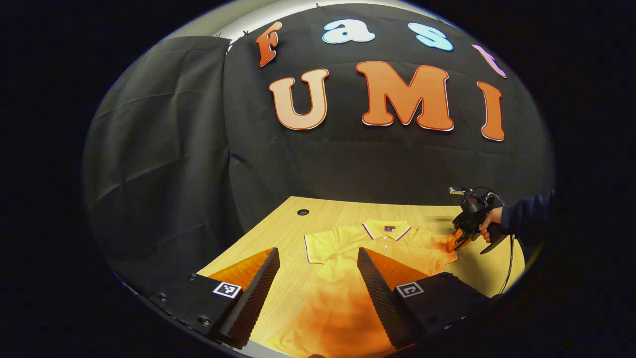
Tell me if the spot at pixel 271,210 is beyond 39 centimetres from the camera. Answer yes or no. yes
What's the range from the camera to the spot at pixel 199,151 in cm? about 64.7 centimetres
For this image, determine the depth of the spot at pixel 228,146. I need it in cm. about 81.3 centimetres
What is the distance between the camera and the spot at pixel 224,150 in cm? about 78.6 centimetres
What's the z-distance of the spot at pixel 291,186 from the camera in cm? about 81.5 centimetres
